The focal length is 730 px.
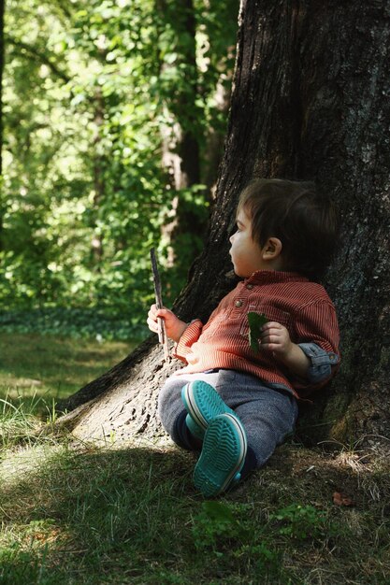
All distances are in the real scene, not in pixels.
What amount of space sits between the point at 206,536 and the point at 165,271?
837 cm

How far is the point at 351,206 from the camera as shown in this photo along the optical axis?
11.0 feet

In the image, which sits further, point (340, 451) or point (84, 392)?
point (84, 392)

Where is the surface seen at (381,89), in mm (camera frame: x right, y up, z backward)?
(844, 923, -3328)

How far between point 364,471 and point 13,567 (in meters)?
1.37

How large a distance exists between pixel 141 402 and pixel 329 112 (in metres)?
1.63

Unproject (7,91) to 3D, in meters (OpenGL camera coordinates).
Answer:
(-6.24, 6.69, -24.36)

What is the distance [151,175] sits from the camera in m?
10.8

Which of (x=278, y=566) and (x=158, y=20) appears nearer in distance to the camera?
(x=278, y=566)

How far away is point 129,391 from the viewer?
3.66 m

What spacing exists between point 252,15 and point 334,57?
57 centimetres

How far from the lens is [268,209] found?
10.7 feet

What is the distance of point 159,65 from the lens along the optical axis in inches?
434

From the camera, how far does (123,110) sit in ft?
34.7

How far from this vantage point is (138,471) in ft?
9.68

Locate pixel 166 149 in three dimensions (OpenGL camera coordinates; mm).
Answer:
(-446, 2209, -11289)

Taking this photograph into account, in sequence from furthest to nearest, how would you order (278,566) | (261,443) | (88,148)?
(88,148)
(261,443)
(278,566)

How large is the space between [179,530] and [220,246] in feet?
5.27

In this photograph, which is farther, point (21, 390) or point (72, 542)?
point (21, 390)

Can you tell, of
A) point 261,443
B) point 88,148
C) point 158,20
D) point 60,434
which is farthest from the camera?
point 88,148

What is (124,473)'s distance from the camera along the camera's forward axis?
2.94 m

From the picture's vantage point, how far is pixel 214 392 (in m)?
2.79

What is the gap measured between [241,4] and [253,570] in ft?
9.11
